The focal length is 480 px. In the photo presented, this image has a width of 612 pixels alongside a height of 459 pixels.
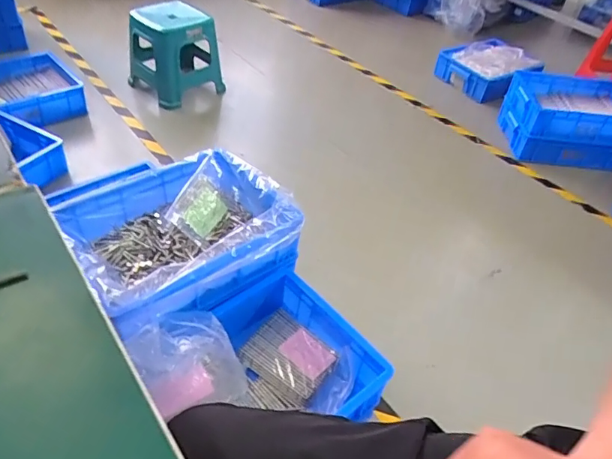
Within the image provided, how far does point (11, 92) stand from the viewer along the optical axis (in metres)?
1.421

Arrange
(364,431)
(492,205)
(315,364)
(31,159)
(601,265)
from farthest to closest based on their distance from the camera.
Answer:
(492,205), (601,265), (31,159), (315,364), (364,431)

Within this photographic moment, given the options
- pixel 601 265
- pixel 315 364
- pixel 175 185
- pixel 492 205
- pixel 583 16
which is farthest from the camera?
pixel 583 16

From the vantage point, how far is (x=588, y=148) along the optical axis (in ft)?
5.017

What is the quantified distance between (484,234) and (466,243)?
0.067 meters

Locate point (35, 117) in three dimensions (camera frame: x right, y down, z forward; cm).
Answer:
(-76.4, -31.7, 136.3)

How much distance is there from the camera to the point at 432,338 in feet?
4.029

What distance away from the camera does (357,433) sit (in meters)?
0.425

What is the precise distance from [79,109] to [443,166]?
1141mm

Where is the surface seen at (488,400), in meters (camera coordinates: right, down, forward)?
(0.462, 0.432, 1.220)

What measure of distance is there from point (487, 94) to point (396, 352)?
3.737 ft

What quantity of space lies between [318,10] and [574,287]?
4.797ft

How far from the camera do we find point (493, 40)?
78.09 inches

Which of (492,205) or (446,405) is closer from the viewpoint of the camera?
(446,405)

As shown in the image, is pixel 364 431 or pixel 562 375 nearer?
pixel 364 431

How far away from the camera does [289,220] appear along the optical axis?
2.962 ft

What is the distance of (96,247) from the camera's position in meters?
0.925

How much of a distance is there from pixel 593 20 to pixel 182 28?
5.773 ft

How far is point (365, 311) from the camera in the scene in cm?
122.3

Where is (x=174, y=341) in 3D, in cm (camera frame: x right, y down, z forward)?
(-19.0, 16.2, 69.6)

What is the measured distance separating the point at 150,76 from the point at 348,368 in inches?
44.31

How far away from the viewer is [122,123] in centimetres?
150.2

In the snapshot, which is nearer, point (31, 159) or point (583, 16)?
point (31, 159)
